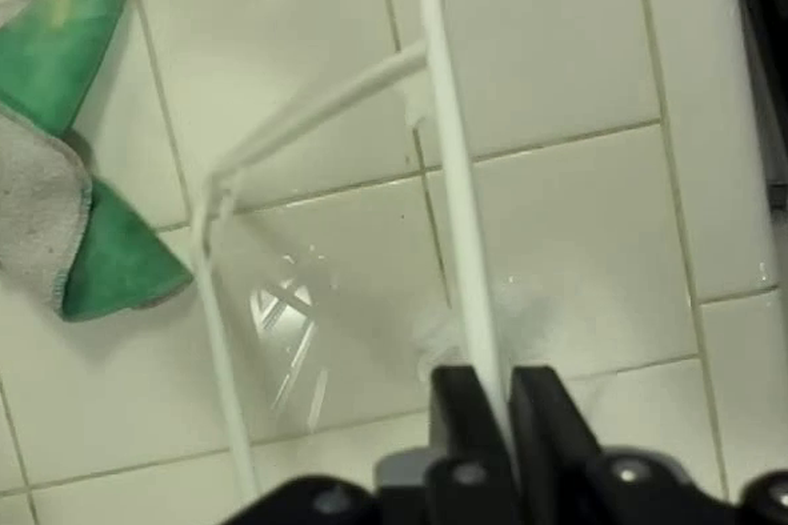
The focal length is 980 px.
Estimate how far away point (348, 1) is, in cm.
44.6
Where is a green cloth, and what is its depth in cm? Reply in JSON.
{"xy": [14, 55], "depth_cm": 43.5}
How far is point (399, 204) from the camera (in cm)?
45.8
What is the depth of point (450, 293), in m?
0.462
